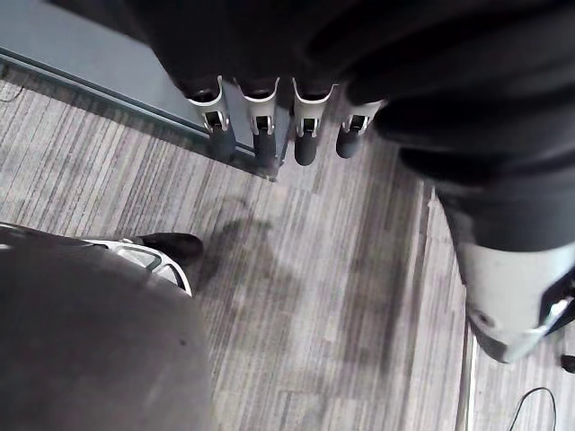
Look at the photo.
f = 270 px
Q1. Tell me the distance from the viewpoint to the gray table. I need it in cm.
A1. approx. 39.2 centimeters

